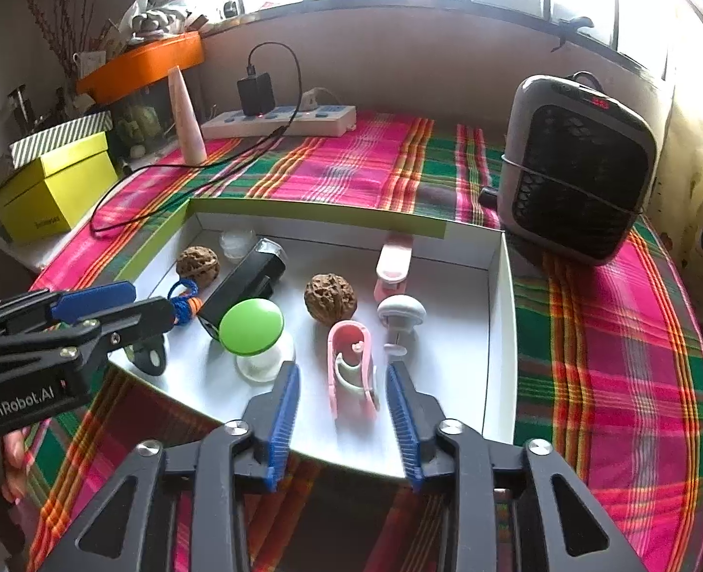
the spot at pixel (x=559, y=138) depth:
147 mm.
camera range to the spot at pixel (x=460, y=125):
405 mm.
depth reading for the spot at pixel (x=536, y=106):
144 mm.
